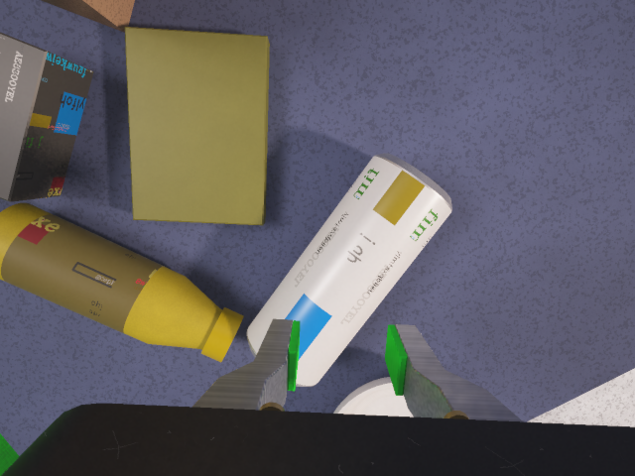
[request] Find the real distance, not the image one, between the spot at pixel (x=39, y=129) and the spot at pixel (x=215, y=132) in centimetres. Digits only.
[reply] 9
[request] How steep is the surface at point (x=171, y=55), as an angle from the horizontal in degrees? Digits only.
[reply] 0
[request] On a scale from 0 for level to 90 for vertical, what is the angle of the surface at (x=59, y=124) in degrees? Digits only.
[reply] 90
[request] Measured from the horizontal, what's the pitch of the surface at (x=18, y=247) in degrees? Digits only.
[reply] 21
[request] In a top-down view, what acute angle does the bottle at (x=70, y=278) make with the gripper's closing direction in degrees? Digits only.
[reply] 25
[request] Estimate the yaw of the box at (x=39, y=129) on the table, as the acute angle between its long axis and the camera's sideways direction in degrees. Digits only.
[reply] 69
